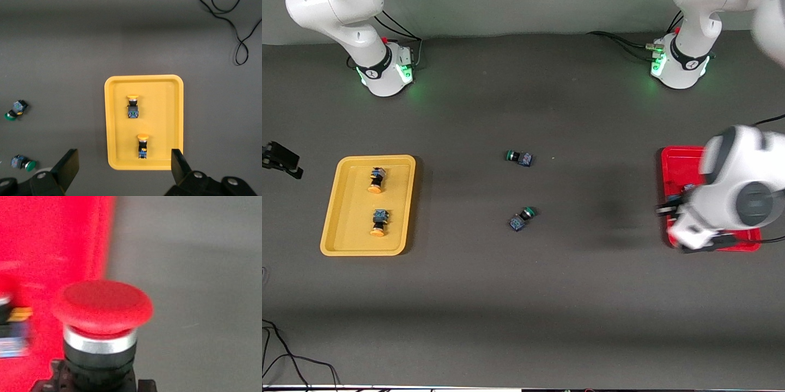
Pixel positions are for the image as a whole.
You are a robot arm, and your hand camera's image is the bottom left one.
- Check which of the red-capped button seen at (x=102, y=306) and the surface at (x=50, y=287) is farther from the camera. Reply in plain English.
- As for the red-capped button seen at (x=102, y=306) and the surface at (x=50, y=287), the farther away is the surface at (x=50, y=287).
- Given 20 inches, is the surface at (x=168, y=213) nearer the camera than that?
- yes
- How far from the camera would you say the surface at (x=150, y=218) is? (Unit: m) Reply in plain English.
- The camera sees the surface at (x=150, y=218) at a depth of 0.307 meters.
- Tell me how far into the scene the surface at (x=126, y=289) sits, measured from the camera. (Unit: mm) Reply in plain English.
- Looking through the camera, the surface at (x=126, y=289) is about 156 millimeters away.
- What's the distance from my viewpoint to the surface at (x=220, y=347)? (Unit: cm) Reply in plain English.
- The surface at (x=220, y=347) has a depth from the camera of 36.9 centimeters.
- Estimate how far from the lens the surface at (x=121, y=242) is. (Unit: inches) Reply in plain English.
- The distance from the camera to the surface at (x=121, y=242) is 12.5 inches.
